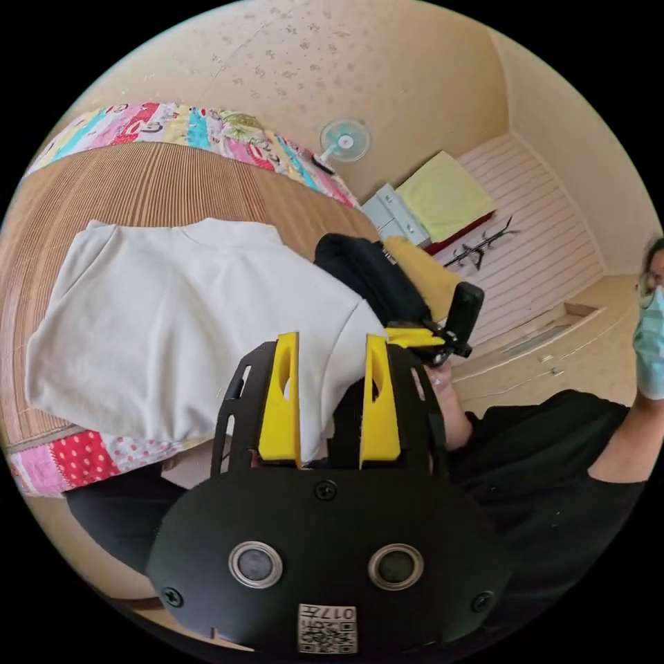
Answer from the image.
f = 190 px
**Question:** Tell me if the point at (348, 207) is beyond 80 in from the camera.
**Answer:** No.

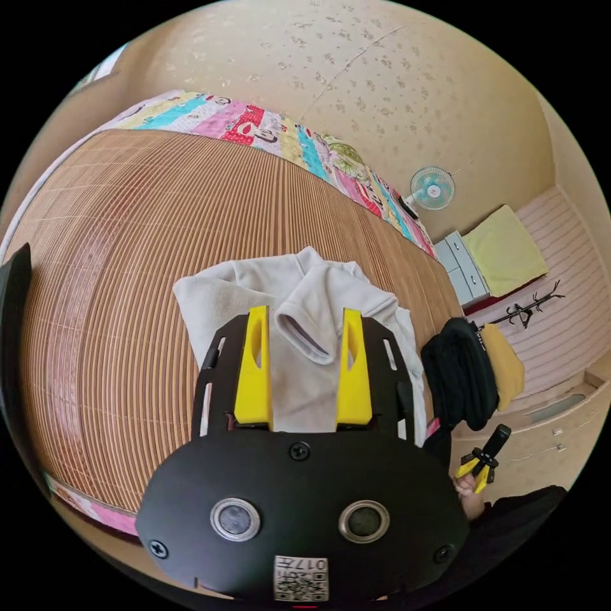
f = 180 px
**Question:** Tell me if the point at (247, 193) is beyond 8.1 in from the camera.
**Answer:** Yes.

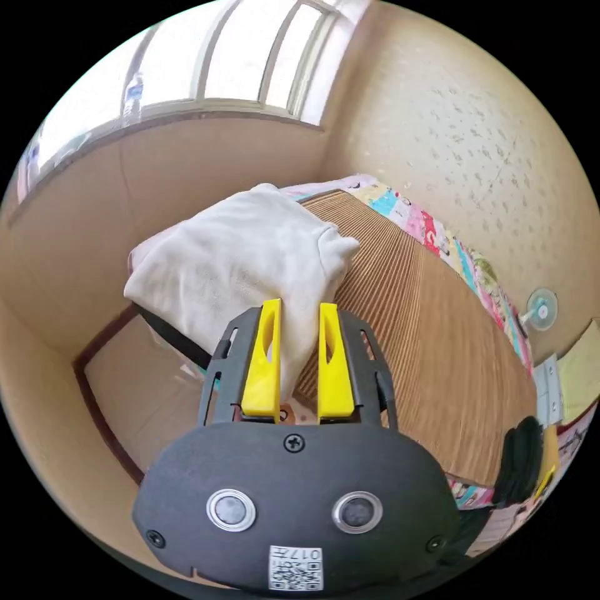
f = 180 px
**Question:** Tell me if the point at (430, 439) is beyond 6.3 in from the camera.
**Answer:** Yes.

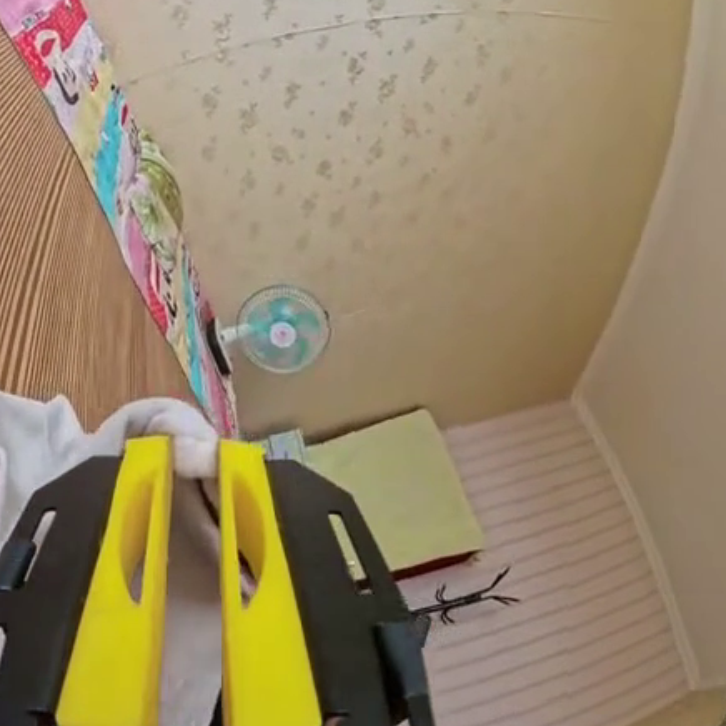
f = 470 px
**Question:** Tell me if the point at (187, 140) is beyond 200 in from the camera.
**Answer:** No.

